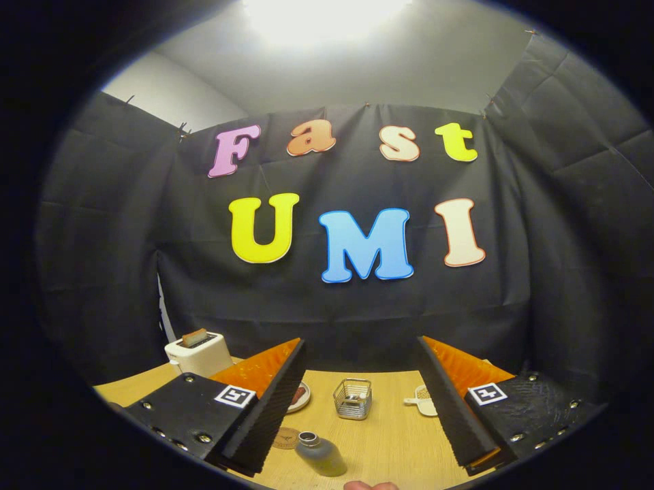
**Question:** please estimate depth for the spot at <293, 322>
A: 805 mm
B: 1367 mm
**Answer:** A

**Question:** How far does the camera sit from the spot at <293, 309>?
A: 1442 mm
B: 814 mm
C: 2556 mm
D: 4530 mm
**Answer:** B

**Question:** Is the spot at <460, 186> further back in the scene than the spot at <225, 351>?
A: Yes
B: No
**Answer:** A

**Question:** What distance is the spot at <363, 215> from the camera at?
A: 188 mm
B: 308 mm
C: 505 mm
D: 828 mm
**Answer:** D

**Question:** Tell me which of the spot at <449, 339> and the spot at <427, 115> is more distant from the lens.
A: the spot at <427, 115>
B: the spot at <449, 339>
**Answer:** A

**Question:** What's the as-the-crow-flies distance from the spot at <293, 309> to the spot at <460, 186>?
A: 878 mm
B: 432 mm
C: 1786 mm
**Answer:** A

